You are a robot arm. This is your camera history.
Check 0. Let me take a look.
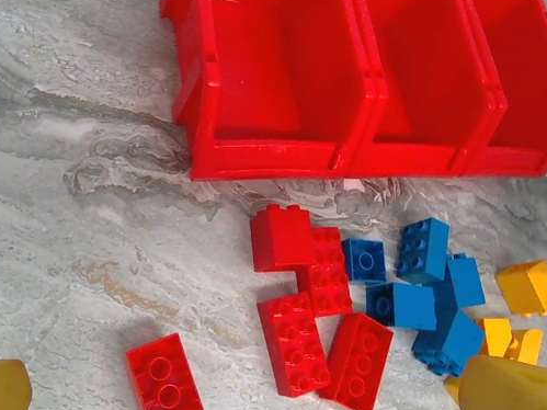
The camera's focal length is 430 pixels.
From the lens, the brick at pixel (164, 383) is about 24.6 centimetres away.
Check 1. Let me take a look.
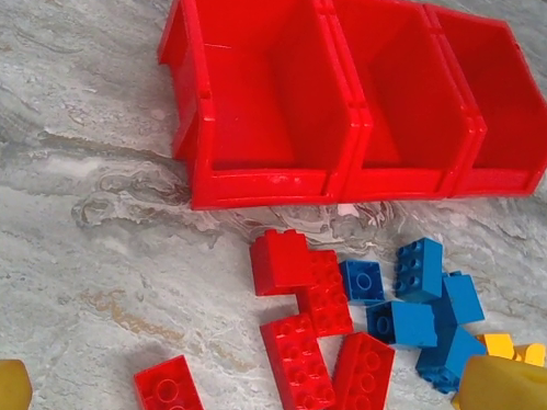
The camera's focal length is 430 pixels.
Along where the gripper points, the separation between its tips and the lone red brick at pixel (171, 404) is 11.1 centimetres.
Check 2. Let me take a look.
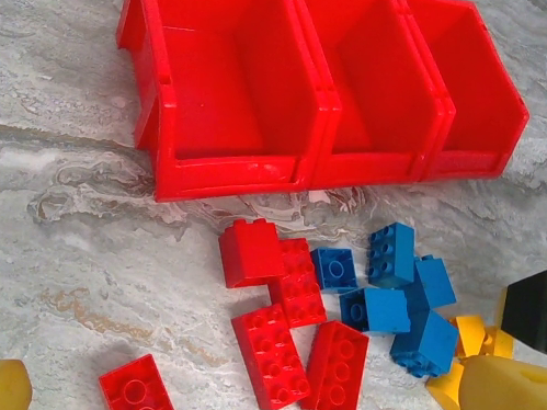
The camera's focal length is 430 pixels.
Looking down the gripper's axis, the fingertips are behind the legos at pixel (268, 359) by 14.7 centimetres.
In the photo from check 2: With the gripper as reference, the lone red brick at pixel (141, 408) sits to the left.
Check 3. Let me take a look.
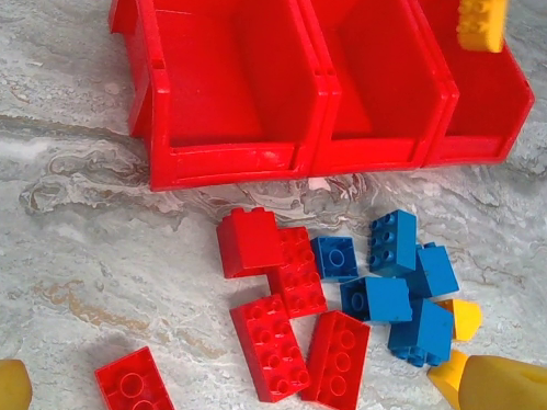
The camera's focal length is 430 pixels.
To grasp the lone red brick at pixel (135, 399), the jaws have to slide left.
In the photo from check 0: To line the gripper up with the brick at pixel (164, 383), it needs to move 4.4 centimetres left.
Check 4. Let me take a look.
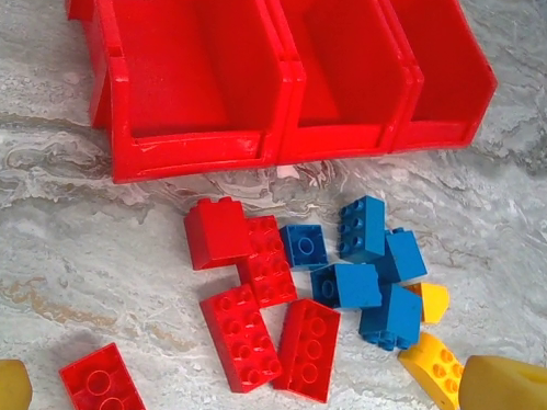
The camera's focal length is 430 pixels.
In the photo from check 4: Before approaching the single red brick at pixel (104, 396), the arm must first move 7.4 centimetres left and 11.4 centimetres down.
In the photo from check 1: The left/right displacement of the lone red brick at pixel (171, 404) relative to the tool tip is 4.1 centimetres left.
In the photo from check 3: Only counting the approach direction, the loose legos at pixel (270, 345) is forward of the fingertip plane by 14.8 centimetres.
